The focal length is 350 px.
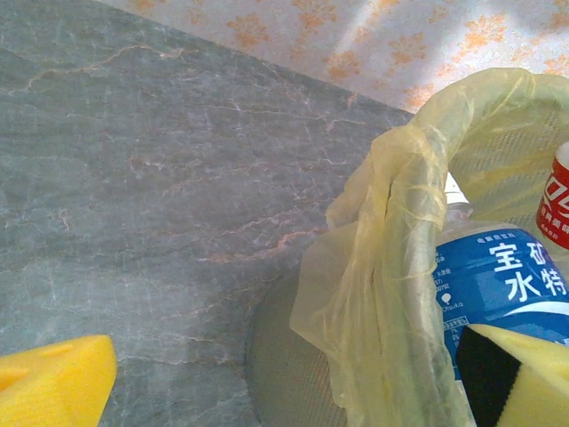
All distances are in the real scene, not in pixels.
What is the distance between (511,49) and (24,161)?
0.61 m

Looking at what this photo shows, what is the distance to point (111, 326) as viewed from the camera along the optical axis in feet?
1.04

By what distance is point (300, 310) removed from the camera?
0.529 ft

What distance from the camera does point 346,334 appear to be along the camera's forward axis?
0.13 metres

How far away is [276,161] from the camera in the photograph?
452mm

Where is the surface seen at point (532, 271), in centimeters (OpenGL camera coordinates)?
(9.1, -2.1, -12.4)

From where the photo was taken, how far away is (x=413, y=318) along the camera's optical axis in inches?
4.11

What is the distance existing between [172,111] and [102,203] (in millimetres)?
143

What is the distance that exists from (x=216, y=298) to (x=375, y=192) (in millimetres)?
266

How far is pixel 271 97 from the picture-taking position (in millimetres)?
491

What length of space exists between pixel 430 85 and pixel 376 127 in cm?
10.4

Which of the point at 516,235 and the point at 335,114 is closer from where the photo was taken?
the point at 516,235

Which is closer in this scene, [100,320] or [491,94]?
[491,94]

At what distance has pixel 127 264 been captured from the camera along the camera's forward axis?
0.34 metres

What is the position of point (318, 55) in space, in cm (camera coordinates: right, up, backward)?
(5.5, 22.8, -50.1)

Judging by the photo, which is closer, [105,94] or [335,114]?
[105,94]

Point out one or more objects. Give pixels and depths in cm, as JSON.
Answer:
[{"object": "bin", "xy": [391, 267], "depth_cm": 11.7}, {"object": "blue-labelled bottle", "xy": [502, 277], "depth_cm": 12.4}]

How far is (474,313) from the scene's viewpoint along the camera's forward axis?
0.12m
